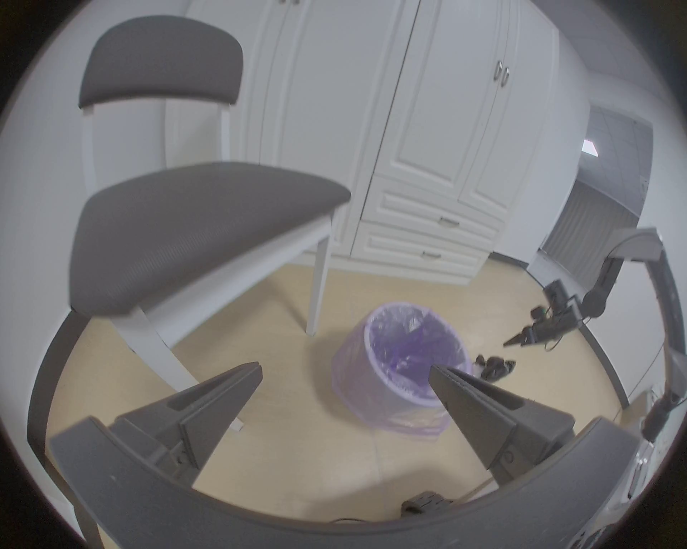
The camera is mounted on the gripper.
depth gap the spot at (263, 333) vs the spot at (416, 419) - 28.2 cm
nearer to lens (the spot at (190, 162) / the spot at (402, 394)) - The spot at (402, 394)
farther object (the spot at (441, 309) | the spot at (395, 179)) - The spot at (441, 309)
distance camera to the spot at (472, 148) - 55.2 cm
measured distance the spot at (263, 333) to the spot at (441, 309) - 75.9 cm
